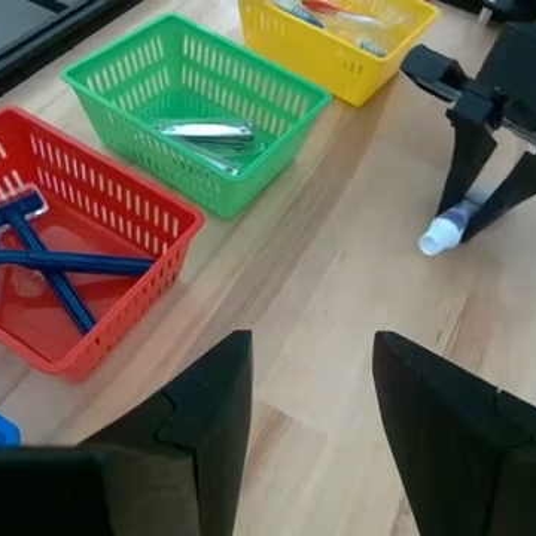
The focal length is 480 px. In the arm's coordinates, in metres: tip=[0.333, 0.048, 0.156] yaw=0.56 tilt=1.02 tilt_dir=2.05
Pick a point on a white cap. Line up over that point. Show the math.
White cap: at (441, 235)
Going straight down, the gripper lands at: (251, 511)
Offset right in the picture ≈ 0.120 m
Offset up in the picture ≈ 0.165 m
Picture right, in the arm's axes = (cos(yaw), sin(yaw)) = (cos(0.56), sin(0.56)) = (0.847, 0.531)
Picture up, in the arm's axes = (-sin(yaw), cos(yaw)) = (-0.531, 0.847)
Move = offset right × picture right + offset up × picture up = 0.120 × (0.847, 0.531) + 0.165 × (-0.531, 0.847) = (0.014, 0.203) m
Goal = tip + move = (0.333, 0.048) + (0.014, 0.203) = (0.347, 0.251) m
Length of the move = √(0.014² + 0.203²) = 0.203 m
Already lined up (within 0.02 m)? 0.203 ≥ 0.02, so no
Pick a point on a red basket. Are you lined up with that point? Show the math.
Red basket: at (15, 310)
Going straight down, the gripper lands at: (251, 511)
Offset right in the picture ≈ -0.140 m
Offset up in the picture ≈ 0.101 m
Picture right, in the arm's axes = (cos(yaw), sin(yaw)) = (cos(0.56), sin(0.56)) = (0.847, 0.531)
Picture up, in the arm's axes = (-sin(yaw), cos(yaw)) = (-0.531, 0.847)
Move = offset right × picture right + offset up × picture up = -0.140 × (0.847, 0.531) + 0.101 × (-0.531, 0.847) = (-0.172, 0.011) m
Goal = tip + move = (0.333, 0.048) + (-0.172, 0.011) = (0.161, 0.059) m
Length of the move = √((-0.172)² + 0.011²) = 0.172 m
Lined up (within 0.02 m)? 0.172 ≥ 0.02, so no
